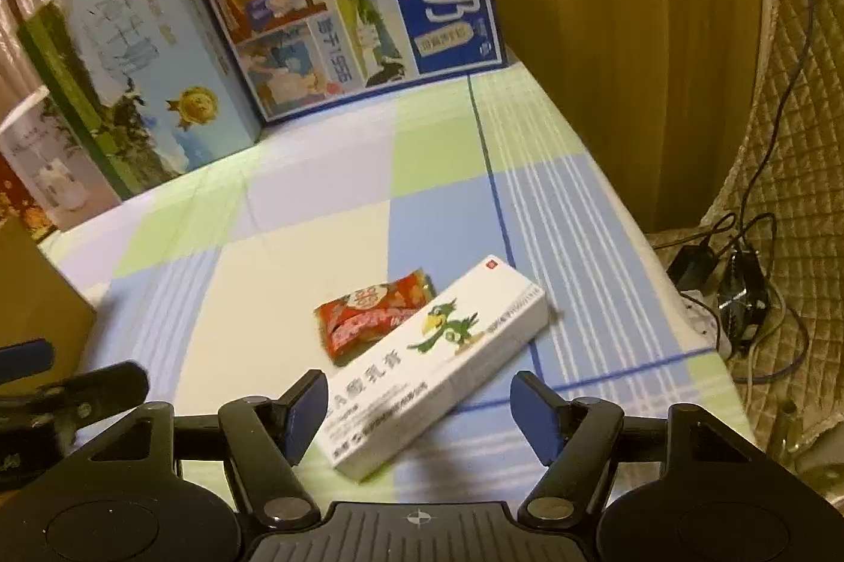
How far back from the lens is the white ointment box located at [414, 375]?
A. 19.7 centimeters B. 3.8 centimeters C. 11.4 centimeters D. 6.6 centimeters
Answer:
A
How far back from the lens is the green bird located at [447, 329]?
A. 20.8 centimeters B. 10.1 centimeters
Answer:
A
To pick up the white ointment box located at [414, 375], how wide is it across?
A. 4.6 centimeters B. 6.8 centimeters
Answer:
A
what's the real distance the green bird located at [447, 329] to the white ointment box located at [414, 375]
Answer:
2.7 centimeters.
